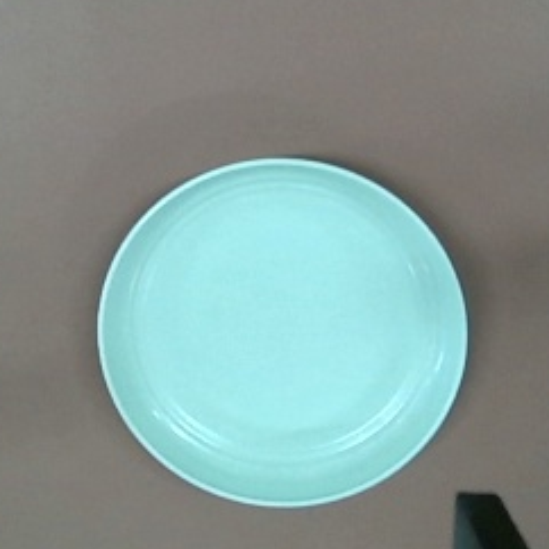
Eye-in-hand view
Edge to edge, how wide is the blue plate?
The breadth of the blue plate is about 0.198 m.
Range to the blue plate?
The blue plate is at a depth of 0.490 m.
